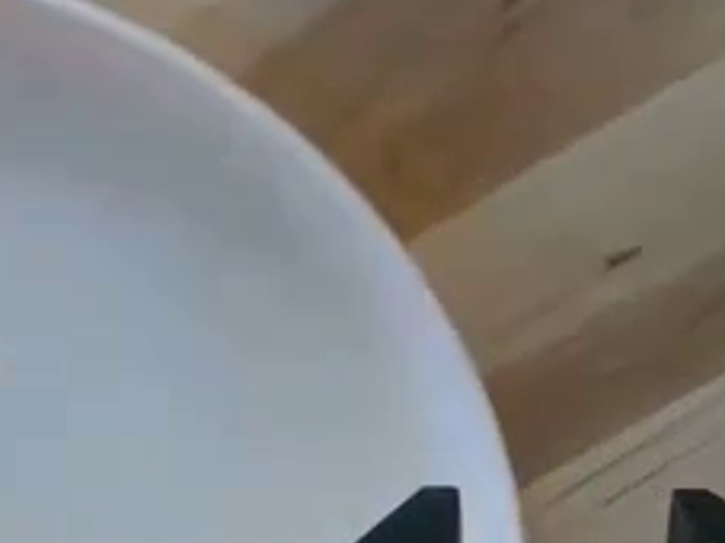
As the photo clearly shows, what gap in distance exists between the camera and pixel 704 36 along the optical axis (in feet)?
0.491

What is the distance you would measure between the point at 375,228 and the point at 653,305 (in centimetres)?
4.6

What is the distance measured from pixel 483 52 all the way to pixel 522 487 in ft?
0.226

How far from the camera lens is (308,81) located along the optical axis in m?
0.154

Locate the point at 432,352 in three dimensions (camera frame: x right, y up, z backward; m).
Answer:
(0.011, -0.012, -0.155)

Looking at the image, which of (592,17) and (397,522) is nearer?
(397,522)

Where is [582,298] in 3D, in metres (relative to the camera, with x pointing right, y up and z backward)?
(0.034, -0.004, -0.159)

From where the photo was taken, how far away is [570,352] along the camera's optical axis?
6.33 inches

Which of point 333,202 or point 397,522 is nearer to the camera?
point 397,522

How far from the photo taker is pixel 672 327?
6.26 inches

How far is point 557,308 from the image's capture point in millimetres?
159

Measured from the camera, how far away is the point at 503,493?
16.0 cm

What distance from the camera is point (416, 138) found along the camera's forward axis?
15.5 cm

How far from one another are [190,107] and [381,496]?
0.067m

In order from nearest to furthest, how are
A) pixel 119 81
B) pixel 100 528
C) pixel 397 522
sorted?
1. pixel 397 522
2. pixel 119 81
3. pixel 100 528

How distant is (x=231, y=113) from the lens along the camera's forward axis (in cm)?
14.7

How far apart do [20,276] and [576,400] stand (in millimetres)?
87

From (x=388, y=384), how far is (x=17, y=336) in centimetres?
5.7

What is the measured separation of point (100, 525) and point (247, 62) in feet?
0.254

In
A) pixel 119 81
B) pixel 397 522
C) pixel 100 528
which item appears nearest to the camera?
pixel 397 522

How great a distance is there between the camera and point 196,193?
0.507ft

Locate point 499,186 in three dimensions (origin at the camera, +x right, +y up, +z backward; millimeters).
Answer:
(21, 13, -156)

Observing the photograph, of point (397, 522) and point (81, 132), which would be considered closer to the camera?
point (397, 522)
